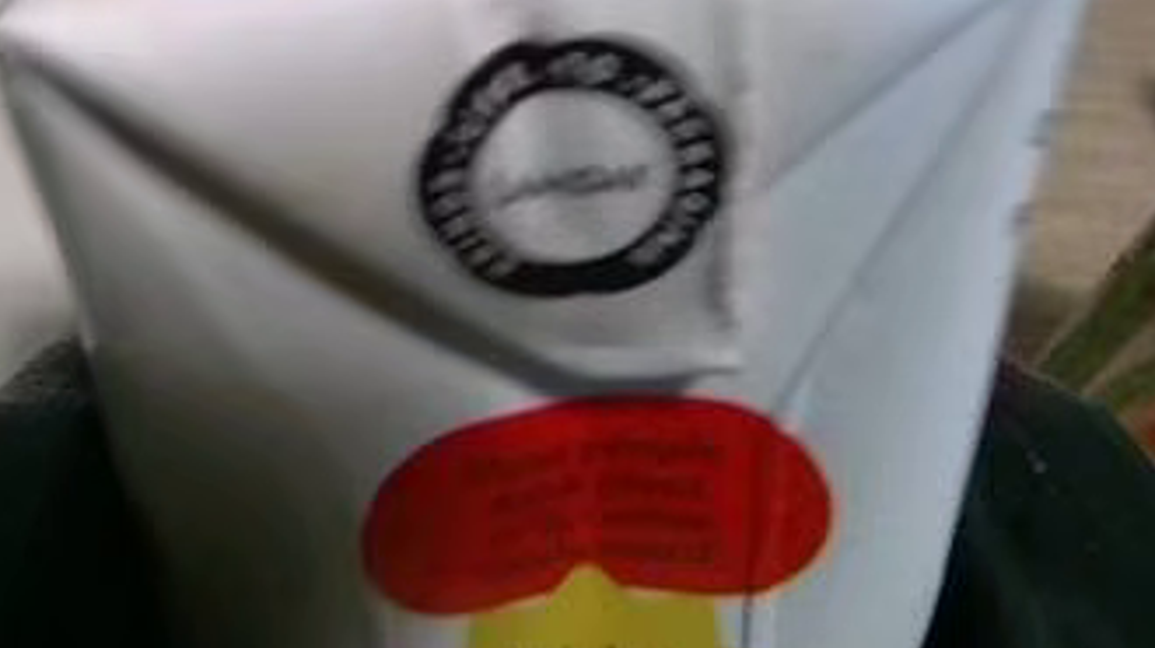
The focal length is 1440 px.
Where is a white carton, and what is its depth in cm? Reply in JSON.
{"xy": [537, 43], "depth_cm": 5.7}
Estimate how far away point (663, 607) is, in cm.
6.7
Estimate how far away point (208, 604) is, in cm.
7.4
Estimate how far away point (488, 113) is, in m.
0.057
